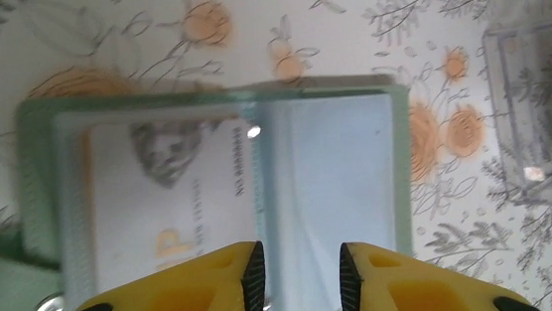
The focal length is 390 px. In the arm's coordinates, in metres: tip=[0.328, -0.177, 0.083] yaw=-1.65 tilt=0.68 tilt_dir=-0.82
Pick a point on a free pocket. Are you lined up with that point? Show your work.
Free pocket: at (327, 167)
Where the gripper would land if it went straight down: (231, 217)
Error right in the picture ≈ 0.043 m
Error up in the picture ≈ 0.015 m
Picture right, in the arm's axes = (cos(yaw), sin(yaw)) = (cos(-1.65), sin(-1.65)) = (-0.079, -0.997)
Picture up, in the arm's axes = (-sin(yaw), cos(yaw)) = (0.997, -0.079)
Move = error right × picture right + error up × picture up = 0.043 × (-0.079, -0.997) + 0.015 × (0.997, -0.079) = (0.012, -0.044) m
New position = tip + move = (0.328, -0.177) + (0.012, -0.044) = (0.340, -0.221) m
Length of the move = √(0.012² + (-0.044)²) = 0.046 m
Lined up (within 0.02 m)? 0.046 ≥ 0.02, so no
